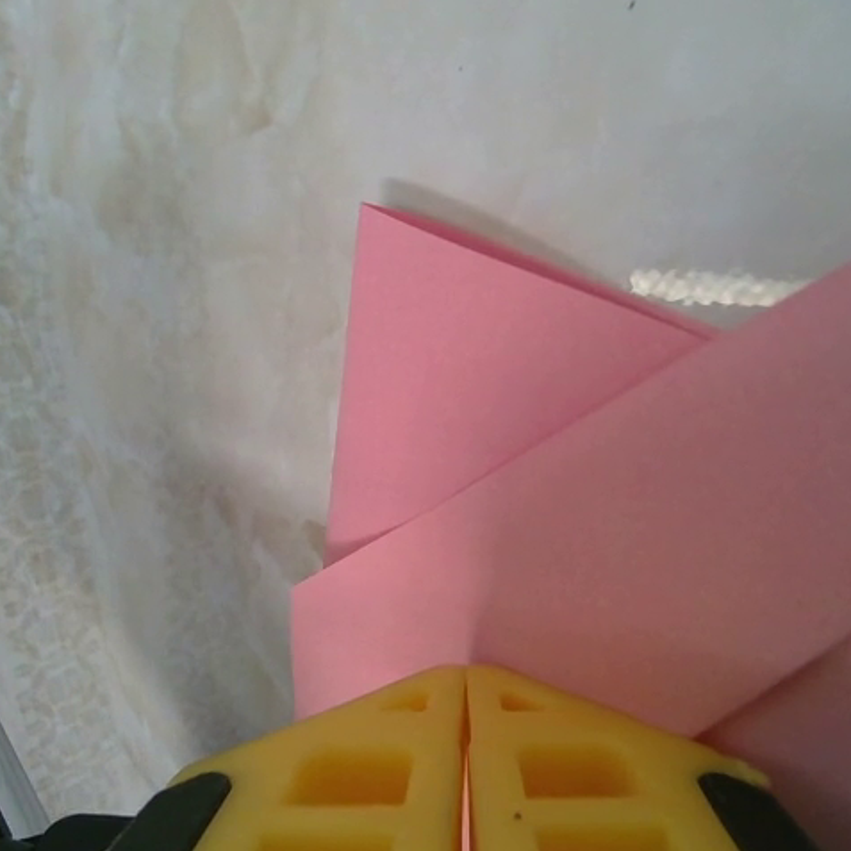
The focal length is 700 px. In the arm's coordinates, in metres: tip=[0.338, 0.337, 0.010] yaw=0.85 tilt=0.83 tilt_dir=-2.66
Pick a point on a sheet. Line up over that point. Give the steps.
Sheet: at (698, 498)
Spot straight below the gripper: (478, 694)
Error right in the picture ~ 0.031 m
Error up in the picture ~ 0.033 m
Picture right, in the arm's axes = (cos(yaw), sin(yaw)) = (cos(0.85), sin(0.85)) = (0.660, 0.751)
Picture up, in the arm's axes = (-sin(yaw), cos(yaw)) = (-0.751, 0.660)
Move = error right * picture right + error up * picture up = 0.031 * (0.660, 0.751) + 0.033 * (-0.751, 0.660) = (-0.004, 0.045) m
Target = tip + move = (0.338, 0.337) + (-0.004, 0.045) = (0.334, 0.382) m
Distance to move = sqrt((-0.004)**2 + 0.045**2) = 0.045 m
Lined up before the move (within 0.02 m)? 0.045 >= 0.02, so no
